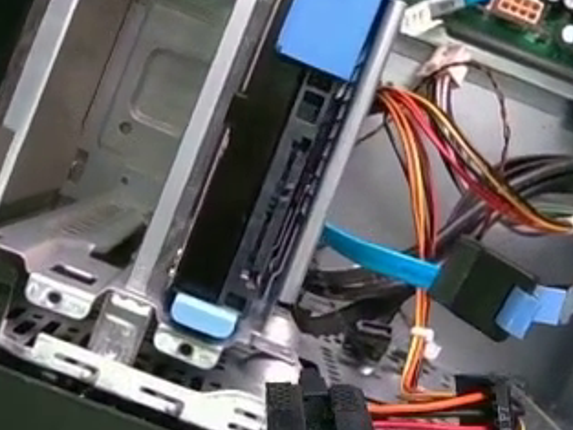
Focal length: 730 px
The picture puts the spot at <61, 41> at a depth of 17.1 cm.
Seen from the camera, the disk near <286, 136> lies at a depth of 18.7 cm.
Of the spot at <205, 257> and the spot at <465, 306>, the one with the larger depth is the spot at <205, 257>.
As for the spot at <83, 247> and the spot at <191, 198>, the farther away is the spot at <83, 247>.
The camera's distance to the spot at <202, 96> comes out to 18.5 cm.
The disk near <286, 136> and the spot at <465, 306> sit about 7.0 cm from each other.
